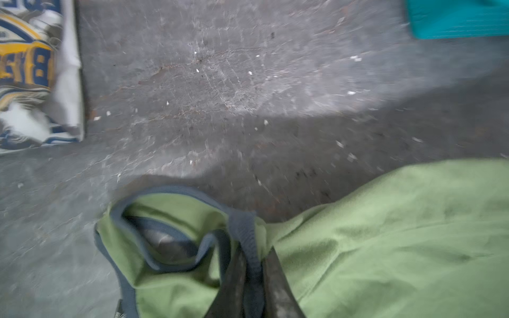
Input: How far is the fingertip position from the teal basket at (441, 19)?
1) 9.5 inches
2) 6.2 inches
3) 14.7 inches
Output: 3
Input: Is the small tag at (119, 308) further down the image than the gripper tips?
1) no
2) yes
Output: 2
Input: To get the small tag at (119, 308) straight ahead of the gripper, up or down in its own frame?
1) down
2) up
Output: 1
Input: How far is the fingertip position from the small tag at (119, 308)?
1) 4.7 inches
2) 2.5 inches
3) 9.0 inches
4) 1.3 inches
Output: 3
